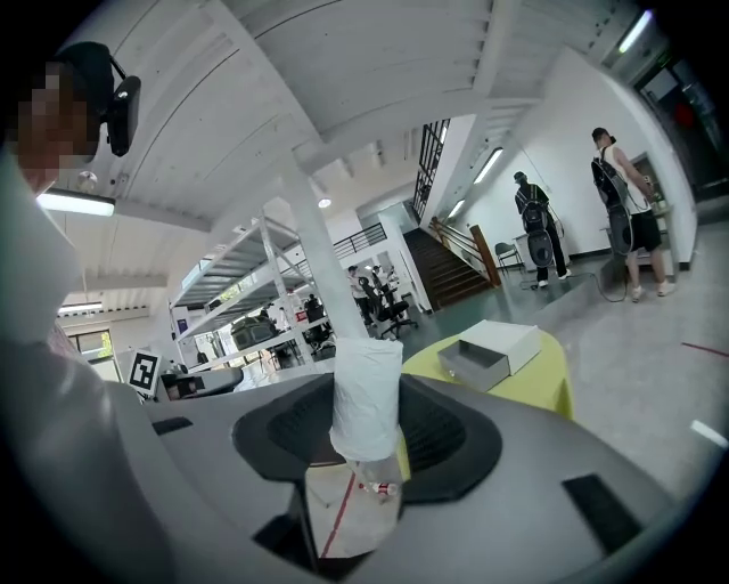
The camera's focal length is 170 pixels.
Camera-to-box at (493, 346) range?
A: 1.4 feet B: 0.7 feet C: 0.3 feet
A: 1.4 feet
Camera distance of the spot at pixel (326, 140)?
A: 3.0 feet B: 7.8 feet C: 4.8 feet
C: 4.8 feet
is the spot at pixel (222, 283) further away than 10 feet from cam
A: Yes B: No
B: No
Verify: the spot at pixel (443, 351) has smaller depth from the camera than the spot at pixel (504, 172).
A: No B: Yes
B: Yes
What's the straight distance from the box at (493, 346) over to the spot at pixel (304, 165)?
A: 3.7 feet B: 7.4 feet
B: 7.4 feet
